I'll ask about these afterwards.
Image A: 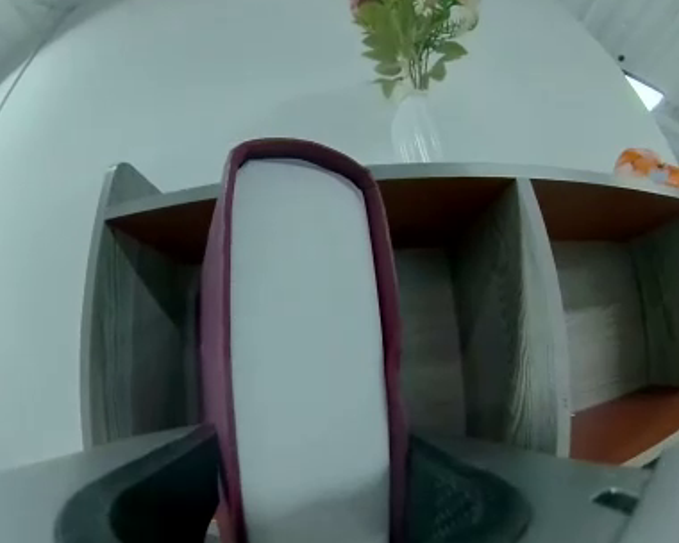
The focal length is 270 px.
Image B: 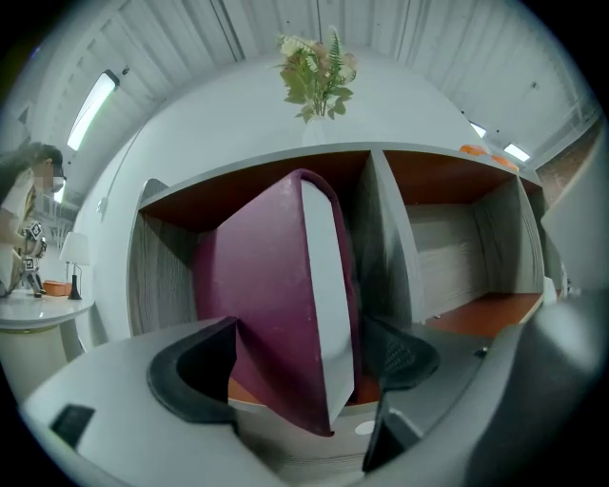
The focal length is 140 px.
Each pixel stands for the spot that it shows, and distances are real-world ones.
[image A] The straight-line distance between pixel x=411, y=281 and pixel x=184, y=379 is 26.5 centimetres.
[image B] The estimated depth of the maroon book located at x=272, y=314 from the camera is 6.6 centimetres.
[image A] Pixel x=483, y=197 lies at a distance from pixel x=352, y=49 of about 39.9 centimetres.
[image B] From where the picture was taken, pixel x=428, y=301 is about 18.6 centimetres away.
